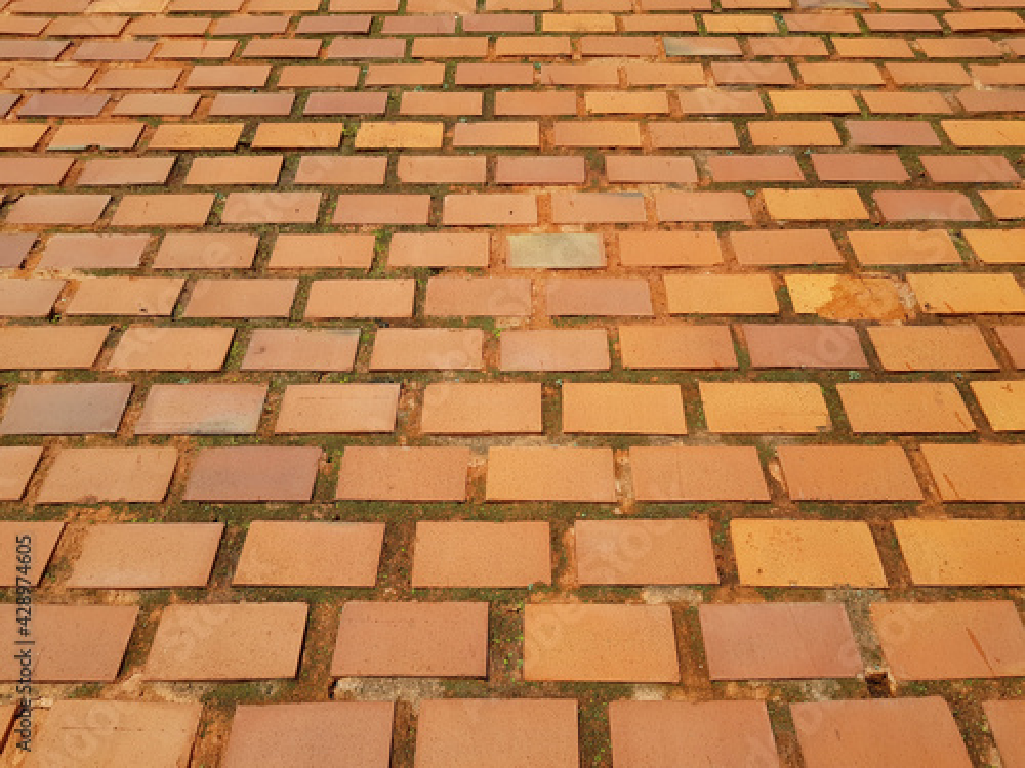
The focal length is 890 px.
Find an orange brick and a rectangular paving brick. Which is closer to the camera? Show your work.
Orange brick: pixel (847, 474), depth ≈ 132.4 cm
Rectangular paving brick: pixel (228, 642), depth ≈ 119.0 cm
Compare the depths: 119.0 < 132.4
Answer: rectangular paving brick
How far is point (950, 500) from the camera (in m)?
1.302
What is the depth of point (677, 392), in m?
1.412
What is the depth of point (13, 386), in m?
1.435
